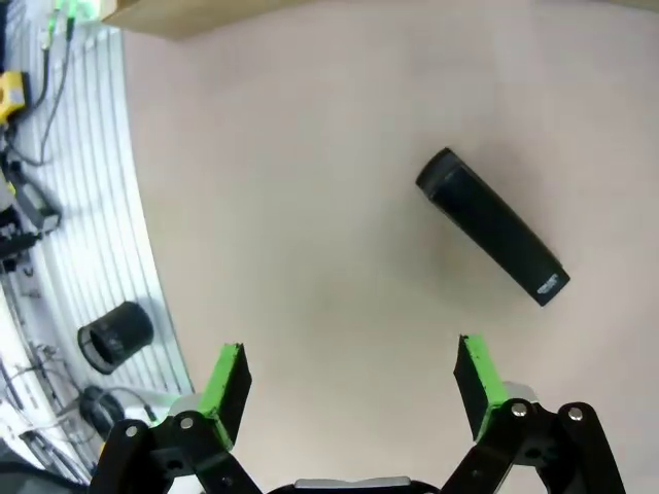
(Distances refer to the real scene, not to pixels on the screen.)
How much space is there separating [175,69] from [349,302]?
238 mm

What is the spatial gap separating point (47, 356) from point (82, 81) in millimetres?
551

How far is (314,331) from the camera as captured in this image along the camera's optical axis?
0.30 m

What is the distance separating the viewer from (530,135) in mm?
218

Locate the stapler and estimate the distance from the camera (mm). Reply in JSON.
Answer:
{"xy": [493, 227], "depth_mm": 201}

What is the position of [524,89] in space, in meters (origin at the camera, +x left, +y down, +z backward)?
(-0.129, -0.110, -0.210)

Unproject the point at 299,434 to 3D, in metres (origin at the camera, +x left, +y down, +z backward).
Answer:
(0.031, 0.179, -0.343)

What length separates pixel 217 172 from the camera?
0.929 ft

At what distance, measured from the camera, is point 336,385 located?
0.31m

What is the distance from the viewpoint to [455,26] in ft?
0.69

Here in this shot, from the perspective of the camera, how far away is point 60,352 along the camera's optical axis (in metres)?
0.64

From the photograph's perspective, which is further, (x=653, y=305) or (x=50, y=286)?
(x=50, y=286)

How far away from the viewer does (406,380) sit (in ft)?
0.97

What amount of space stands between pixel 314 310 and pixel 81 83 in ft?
1.69

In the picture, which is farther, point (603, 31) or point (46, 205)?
point (46, 205)

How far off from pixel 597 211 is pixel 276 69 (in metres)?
0.25

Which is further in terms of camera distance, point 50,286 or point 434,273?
point 50,286

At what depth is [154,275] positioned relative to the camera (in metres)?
0.51
